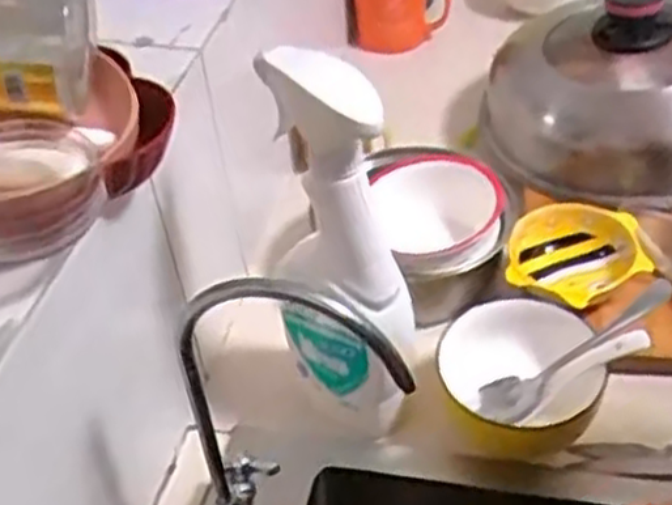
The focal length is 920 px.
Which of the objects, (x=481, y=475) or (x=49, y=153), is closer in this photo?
(x=49, y=153)

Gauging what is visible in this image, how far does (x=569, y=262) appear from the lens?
2.487 feet

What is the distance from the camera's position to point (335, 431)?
70.5 cm

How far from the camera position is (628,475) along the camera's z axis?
0.639 metres

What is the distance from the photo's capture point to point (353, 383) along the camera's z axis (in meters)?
0.648

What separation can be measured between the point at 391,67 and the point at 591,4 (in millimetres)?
256

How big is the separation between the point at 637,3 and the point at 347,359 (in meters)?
0.443

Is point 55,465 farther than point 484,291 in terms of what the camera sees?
No

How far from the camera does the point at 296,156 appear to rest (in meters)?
0.914

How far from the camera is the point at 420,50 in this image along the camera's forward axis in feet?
3.713

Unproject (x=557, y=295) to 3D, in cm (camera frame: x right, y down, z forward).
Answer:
(17.0, 3.3, 70.3)

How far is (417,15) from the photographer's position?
113.0 cm

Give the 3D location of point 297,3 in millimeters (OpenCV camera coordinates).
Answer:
(-39, -255, 941)

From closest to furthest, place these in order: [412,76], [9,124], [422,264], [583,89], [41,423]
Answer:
[9,124] → [41,423] → [422,264] → [583,89] → [412,76]

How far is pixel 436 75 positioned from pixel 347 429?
0.570 meters

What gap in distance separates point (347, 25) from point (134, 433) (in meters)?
0.592

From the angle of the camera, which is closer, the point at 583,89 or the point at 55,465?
the point at 55,465

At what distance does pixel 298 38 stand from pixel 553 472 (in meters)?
0.549

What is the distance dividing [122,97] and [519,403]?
336 mm

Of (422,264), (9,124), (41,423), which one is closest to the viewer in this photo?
(9,124)

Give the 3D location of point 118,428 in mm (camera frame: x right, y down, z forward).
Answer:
(-154, 124, 665)

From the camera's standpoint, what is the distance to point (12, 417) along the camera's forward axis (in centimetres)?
59.3

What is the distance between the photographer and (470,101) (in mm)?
1008
